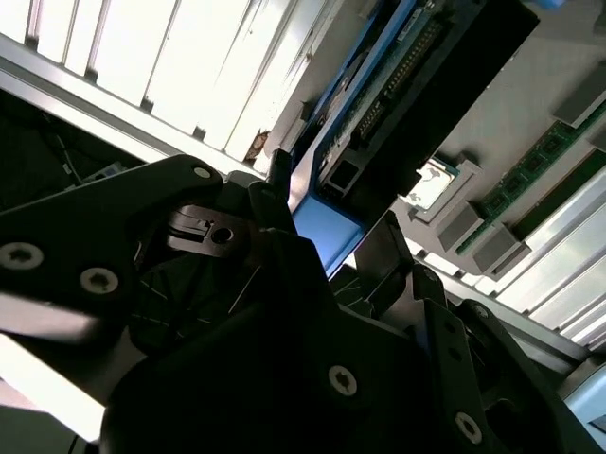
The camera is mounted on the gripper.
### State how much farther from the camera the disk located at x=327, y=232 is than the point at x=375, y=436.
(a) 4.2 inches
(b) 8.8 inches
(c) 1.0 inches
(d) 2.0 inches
(d) 2.0 inches

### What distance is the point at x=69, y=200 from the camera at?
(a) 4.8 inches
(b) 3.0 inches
(b) 3.0 inches

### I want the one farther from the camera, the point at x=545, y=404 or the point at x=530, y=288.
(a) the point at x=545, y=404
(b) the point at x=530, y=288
(b) the point at x=530, y=288

